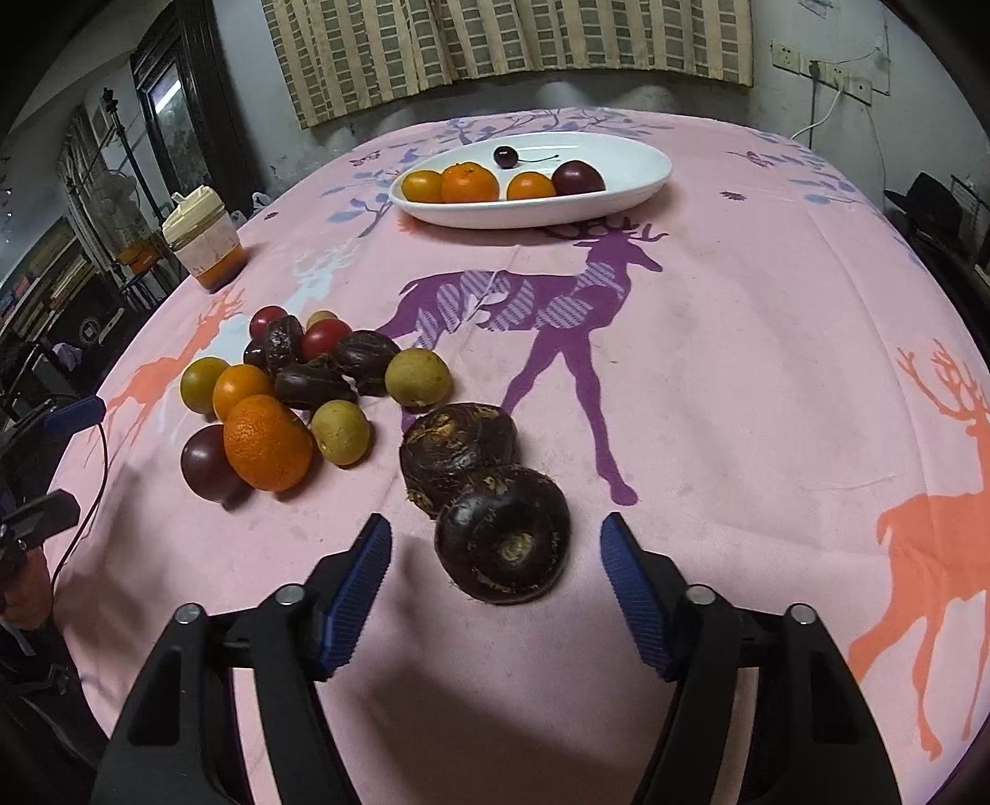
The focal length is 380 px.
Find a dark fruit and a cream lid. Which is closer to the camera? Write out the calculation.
Dark fruit: pixel (503, 537), depth ≈ 10.2 cm
Cream lid: pixel (211, 205), depth ≈ 28.0 cm
Comparison: 10.2 < 28.0
Closer to the camera: dark fruit
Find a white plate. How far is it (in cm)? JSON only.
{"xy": [634, 169], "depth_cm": 28.3}
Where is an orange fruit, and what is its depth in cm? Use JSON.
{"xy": [266, 443], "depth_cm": 13.2}
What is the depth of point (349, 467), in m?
0.16
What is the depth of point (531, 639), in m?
0.10
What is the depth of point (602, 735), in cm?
8.0
